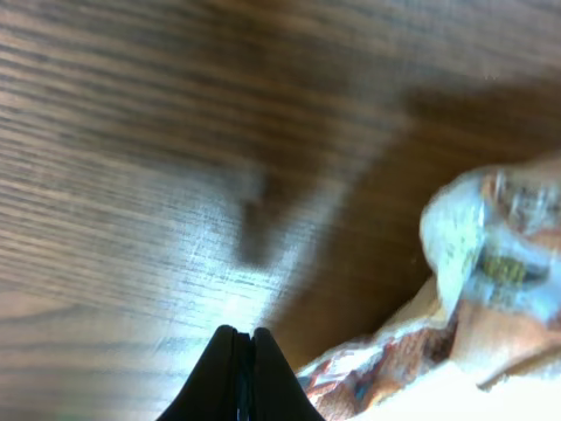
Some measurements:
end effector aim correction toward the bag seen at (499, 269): Right 0.05 m and up 0.03 m.
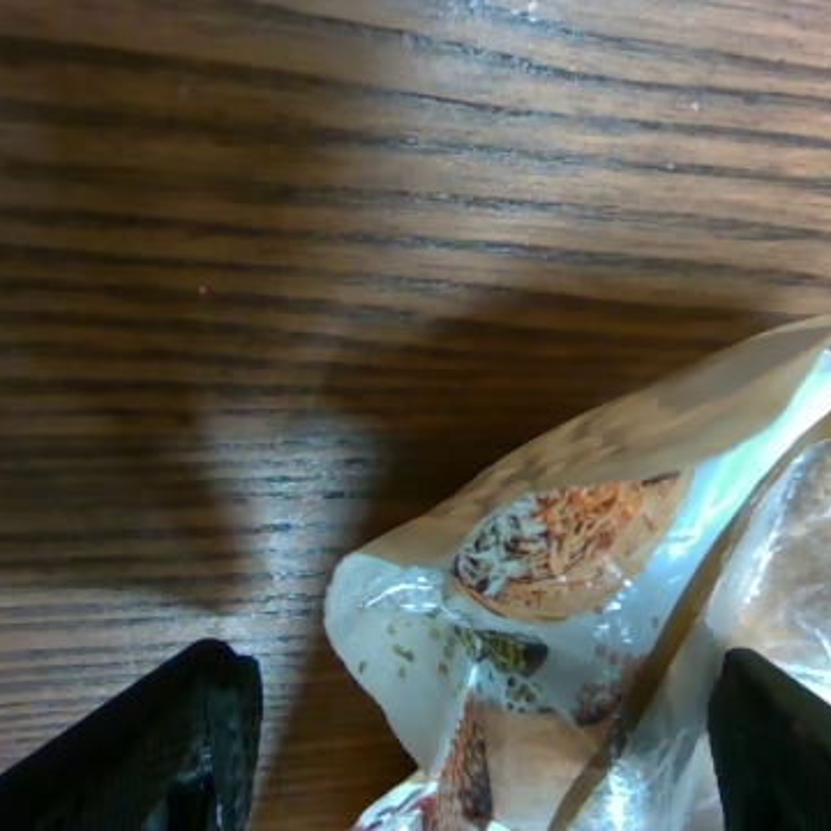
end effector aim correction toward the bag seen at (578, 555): Right 0.01 m and up 0.02 m.
